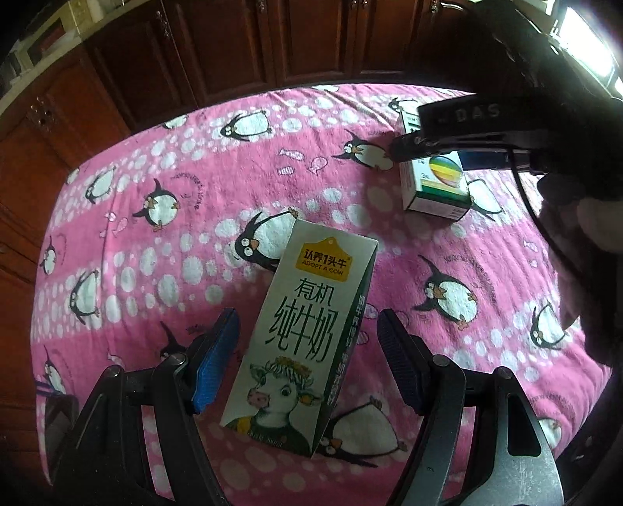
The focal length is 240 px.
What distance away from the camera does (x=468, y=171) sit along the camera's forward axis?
19.4 centimetres

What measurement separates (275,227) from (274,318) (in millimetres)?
80

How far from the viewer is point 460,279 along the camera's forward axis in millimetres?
154

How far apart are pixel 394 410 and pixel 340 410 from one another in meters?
0.034

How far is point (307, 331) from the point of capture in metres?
0.108

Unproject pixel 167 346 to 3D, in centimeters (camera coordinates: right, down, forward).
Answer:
(-9.9, 6.4, 13.9)

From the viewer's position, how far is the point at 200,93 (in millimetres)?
865

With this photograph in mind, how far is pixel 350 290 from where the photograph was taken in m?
0.115

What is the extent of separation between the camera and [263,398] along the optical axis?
9.6 centimetres

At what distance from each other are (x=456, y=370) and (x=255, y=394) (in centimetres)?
8.6

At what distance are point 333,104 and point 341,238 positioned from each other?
0.189 m

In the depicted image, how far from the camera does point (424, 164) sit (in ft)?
0.525

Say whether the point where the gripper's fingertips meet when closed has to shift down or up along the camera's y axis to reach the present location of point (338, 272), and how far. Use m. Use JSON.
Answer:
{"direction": "up", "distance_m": 0.026}

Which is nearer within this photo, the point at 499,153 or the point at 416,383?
the point at 416,383

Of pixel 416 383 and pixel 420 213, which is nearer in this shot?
pixel 416 383

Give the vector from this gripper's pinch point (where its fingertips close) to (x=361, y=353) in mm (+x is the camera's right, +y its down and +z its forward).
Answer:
(33, 26, 7)

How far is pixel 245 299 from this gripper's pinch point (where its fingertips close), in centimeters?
4.7

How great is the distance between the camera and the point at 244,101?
9.33 inches

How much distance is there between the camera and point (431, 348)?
136 millimetres

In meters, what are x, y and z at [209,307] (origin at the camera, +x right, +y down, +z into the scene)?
(-0.067, 0.035, 0.150)

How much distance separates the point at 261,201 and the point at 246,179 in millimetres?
27

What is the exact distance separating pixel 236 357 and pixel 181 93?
1203 millimetres

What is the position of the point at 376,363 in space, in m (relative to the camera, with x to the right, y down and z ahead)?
(0.042, 0.067, 0.135)

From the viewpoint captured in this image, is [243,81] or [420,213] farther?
[243,81]

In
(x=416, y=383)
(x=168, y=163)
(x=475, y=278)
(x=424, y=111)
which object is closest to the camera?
(x=416, y=383)

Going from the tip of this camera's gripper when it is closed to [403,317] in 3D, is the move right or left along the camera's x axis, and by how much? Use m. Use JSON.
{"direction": "right", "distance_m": 0.062}

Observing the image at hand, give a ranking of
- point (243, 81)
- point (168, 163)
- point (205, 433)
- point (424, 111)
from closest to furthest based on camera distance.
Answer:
1. point (424, 111)
2. point (205, 433)
3. point (168, 163)
4. point (243, 81)
